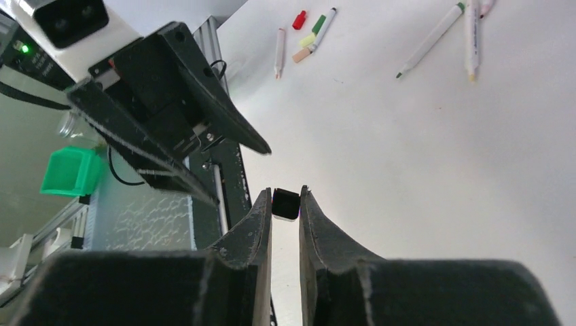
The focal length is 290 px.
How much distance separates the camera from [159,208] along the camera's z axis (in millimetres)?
561

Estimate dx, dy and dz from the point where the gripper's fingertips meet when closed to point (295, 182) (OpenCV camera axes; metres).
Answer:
(0.009, 0.009, 0.252)

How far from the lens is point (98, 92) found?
0.196m

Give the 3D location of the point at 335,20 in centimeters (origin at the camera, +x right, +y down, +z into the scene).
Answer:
(7.3, -23.3, 47.5)

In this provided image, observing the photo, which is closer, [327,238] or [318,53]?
[327,238]

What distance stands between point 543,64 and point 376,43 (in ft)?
0.630

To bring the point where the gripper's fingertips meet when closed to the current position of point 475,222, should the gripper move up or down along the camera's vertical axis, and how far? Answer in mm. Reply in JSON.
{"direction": "down", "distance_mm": 38}

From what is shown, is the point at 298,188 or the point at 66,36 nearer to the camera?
the point at 66,36

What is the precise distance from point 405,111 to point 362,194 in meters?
0.112

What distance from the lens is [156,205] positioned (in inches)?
22.49

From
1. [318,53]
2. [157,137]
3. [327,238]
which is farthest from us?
[318,53]

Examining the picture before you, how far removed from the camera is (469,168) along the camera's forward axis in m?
0.286

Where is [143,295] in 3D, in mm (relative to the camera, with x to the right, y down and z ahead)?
(-16, 15, 32)

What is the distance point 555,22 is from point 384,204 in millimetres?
247

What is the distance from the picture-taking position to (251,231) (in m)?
0.092

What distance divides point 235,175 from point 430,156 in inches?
11.47

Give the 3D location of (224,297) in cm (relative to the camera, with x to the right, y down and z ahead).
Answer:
(-1.0, 2.1, 4.5)

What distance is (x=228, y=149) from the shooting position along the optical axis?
0.511 metres

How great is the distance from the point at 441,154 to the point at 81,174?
0.823 meters

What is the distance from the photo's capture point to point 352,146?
0.371 m

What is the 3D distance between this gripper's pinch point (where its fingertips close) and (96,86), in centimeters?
15.3

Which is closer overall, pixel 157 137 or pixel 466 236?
pixel 157 137

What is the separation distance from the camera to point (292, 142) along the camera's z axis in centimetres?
43.2

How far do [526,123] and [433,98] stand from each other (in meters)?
0.091

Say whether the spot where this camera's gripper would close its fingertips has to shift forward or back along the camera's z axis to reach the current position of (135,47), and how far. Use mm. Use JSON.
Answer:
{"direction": "forward", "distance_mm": 65}

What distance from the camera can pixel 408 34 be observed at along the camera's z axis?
0.383 meters

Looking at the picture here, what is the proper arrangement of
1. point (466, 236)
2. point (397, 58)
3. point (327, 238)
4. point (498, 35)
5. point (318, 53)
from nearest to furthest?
point (327, 238)
point (466, 236)
point (498, 35)
point (397, 58)
point (318, 53)
